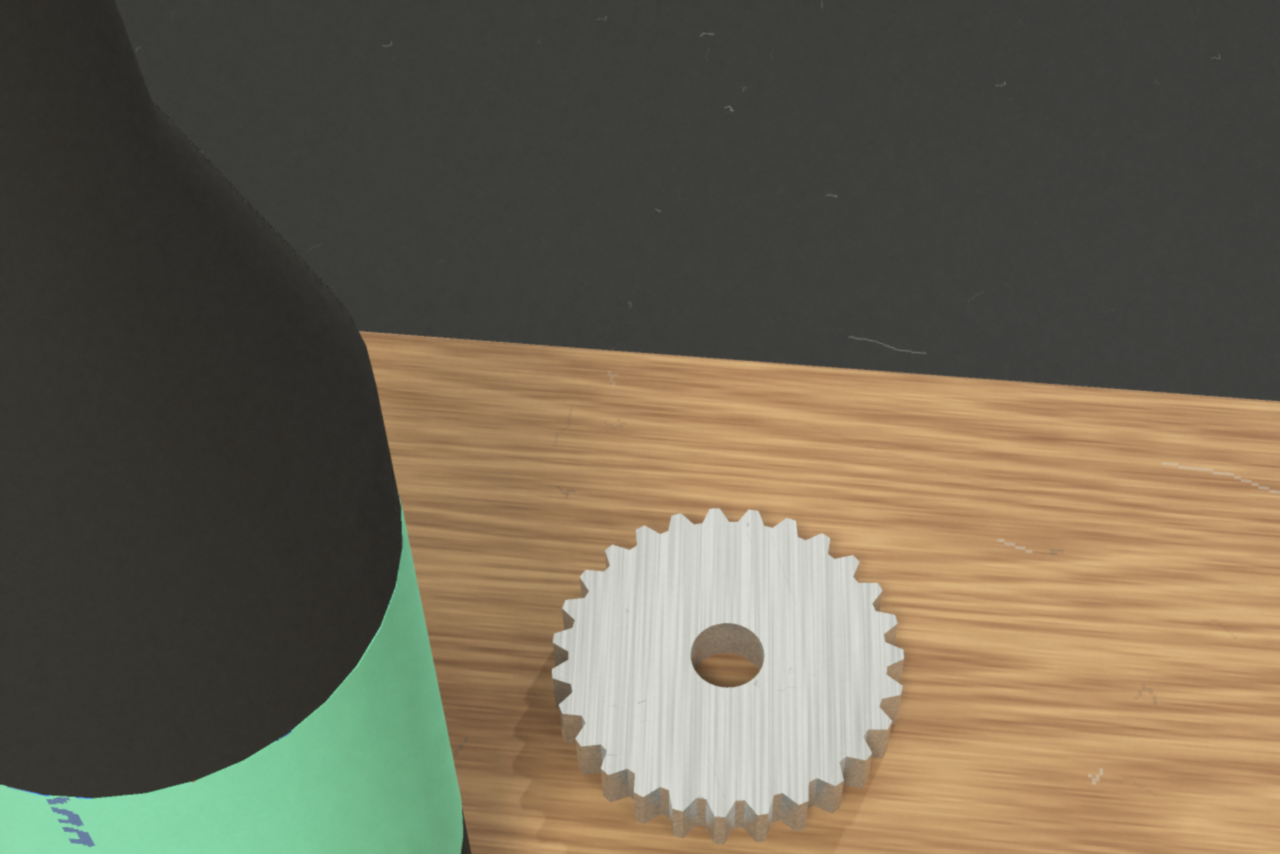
Let me know the depth of point [1079, 357]. Use a full sentence.
Answer:
From the lens, point [1079, 357] is about 116.7 cm away.
Seen from the camera, which is farther off, point [643, 596] or point [1089, 205]? Use a full sentence.
Answer:
In terms of distance to the camera, between point [643, 596] and point [1089, 205] the larger belongs to point [1089, 205].
Relative to the camera, is the gear at [704, 727] farther off than point [201, 551]?
Answer:
Yes.
So how much further back is point [434, 785] than point [59, 104], then? Use a full sentence.
Answer:
The range offset of point [434, 785] beyond point [59, 104] is 10.2 cm.
